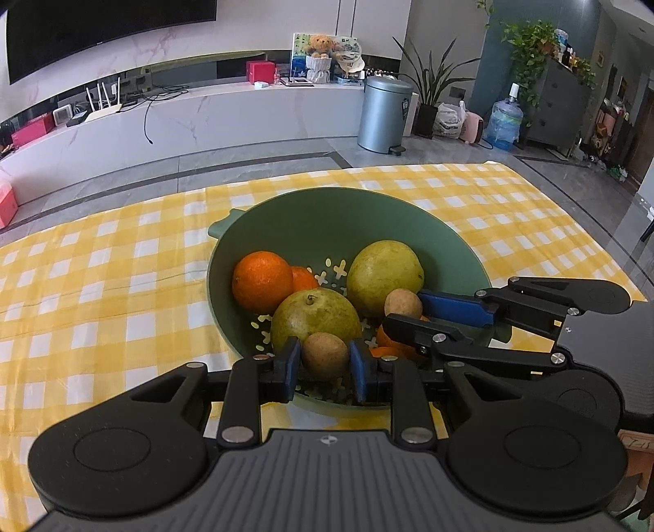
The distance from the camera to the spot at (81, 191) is 109 cm.
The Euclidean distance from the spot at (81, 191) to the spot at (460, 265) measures 162 cm.
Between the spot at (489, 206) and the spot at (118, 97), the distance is 169 cm.
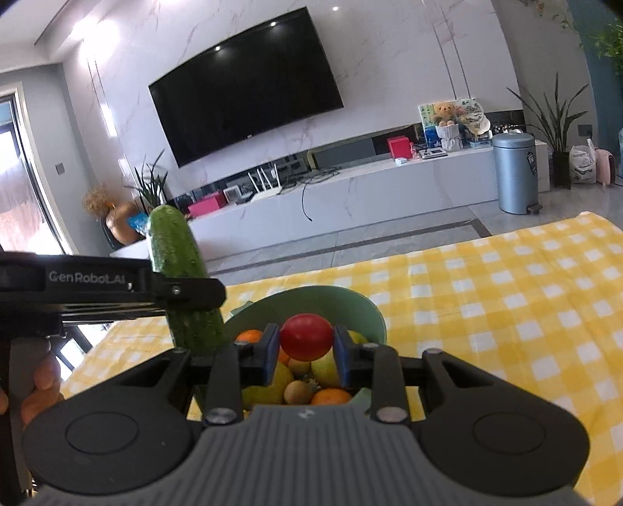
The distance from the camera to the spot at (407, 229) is 148 cm.
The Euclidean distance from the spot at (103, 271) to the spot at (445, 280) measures 41 cm.
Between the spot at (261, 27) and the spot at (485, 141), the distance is 149 cm.
